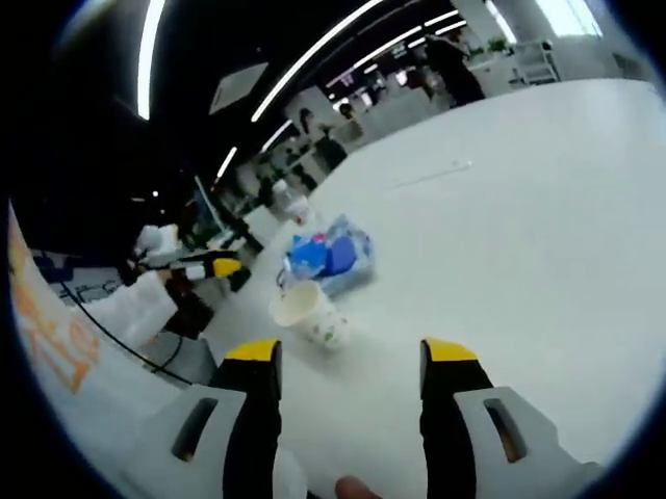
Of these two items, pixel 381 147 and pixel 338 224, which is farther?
pixel 381 147

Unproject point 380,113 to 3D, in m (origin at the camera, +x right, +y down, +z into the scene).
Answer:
(0.197, -0.718, 1.065)

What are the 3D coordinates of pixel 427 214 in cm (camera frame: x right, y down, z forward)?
(14.1, -4.9, 35.8)

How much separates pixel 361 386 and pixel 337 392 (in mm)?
33

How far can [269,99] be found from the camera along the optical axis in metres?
3.871

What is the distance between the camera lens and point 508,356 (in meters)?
0.133

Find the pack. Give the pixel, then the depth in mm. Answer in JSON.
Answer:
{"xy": [327, 255], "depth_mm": 442}

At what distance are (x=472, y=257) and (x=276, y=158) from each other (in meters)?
5.134

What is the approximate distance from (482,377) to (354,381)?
0.189 metres

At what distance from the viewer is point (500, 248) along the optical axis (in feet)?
0.711

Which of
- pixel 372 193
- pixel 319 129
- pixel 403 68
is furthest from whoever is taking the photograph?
pixel 319 129

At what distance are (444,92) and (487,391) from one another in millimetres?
3160

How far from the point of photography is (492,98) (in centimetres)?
59.8

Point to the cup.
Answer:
[308, 313]

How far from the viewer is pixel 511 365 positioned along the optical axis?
125mm

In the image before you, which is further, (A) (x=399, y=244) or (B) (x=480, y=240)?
(A) (x=399, y=244)

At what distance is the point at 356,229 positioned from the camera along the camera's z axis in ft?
1.466

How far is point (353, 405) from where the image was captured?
0.188 m

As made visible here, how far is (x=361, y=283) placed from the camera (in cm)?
33.6
